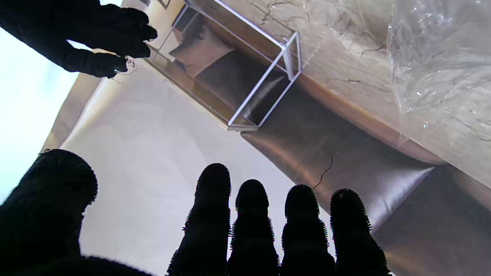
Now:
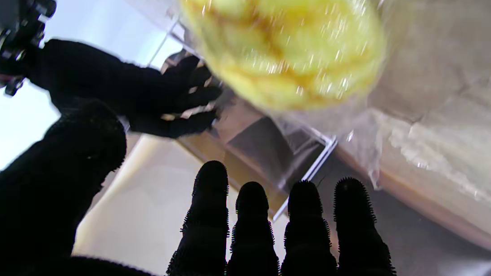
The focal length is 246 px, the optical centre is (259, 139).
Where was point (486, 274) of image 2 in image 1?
[416, 180]
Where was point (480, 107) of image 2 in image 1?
out of view
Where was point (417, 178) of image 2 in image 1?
[364, 90]
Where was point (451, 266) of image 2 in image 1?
[388, 176]
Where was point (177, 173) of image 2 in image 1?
[144, 109]
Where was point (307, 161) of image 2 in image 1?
[271, 92]
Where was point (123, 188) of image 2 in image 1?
[89, 127]
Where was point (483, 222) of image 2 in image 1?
[416, 131]
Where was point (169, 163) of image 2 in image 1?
[136, 100]
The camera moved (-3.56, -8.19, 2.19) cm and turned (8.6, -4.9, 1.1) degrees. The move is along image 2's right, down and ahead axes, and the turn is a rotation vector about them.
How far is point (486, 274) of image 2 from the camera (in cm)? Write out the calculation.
Match in image 1: (416, 180)
Lens distortion: too large to triangulate
Depth by eye ≈ 38.8 cm
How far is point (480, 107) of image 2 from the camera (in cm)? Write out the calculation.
Match in image 1: out of view, so can't triangulate
Depth by eye ≈ 11.5 cm
